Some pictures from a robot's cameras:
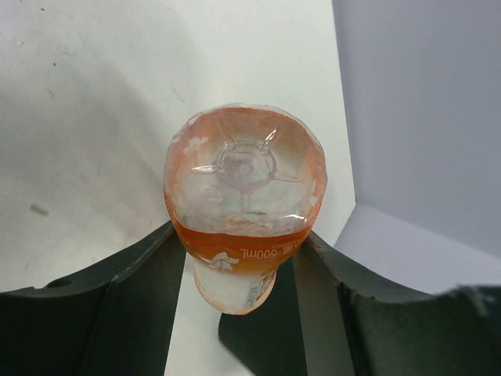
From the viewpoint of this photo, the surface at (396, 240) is 79.5 cm away.
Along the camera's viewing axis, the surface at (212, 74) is 25.4 cm out.
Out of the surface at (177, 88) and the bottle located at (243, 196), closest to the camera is the bottle located at (243, 196).
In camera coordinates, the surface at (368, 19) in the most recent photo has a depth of 36.0 cm.
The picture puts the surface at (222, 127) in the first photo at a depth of 12.6 cm.
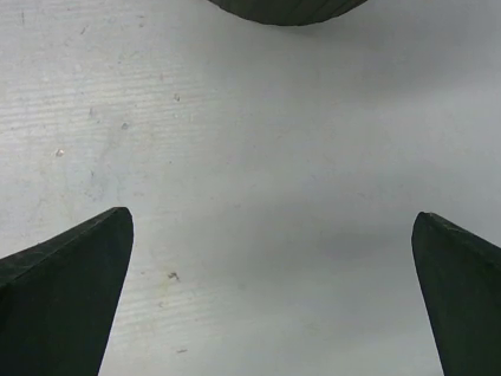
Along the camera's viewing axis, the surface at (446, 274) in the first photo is 72.6 cm out.
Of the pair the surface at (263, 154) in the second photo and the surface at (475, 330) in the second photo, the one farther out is the surface at (263, 154) in the second photo.
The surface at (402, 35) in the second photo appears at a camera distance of 31.8 cm.
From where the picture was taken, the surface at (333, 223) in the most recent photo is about 32.0 cm away.
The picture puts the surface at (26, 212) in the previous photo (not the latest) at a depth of 17.8 cm.
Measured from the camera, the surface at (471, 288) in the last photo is 10.4 cm away.
